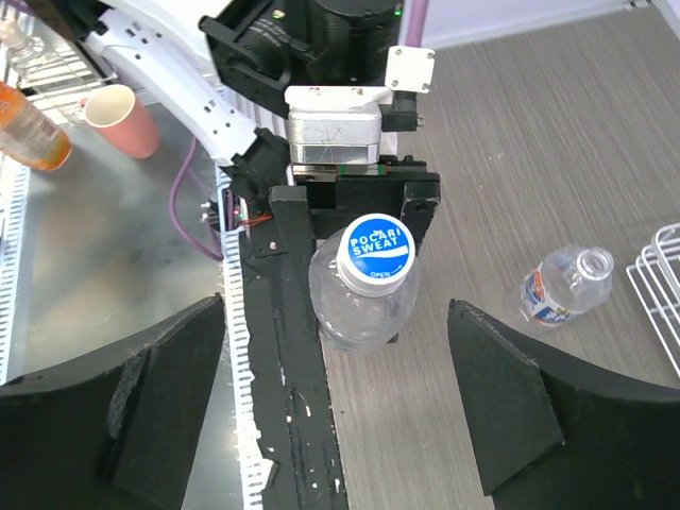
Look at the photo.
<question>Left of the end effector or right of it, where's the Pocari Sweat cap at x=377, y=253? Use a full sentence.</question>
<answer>Horizontally, the Pocari Sweat cap at x=377, y=253 is offset from the gripper to the right.</answer>
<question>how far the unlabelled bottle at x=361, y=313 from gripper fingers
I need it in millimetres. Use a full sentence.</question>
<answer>Distance from the claw tips to the unlabelled bottle at x=361, y=313 is estimated at 49 mm.</answer>
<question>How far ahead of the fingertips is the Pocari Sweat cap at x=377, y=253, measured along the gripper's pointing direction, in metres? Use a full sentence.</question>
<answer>Ignoring sideways offset, the Pocari Sweat cap at x=377, y=253 is ahead of the fingertips along the gripper's pointing direction by 0.022 m.</answer>
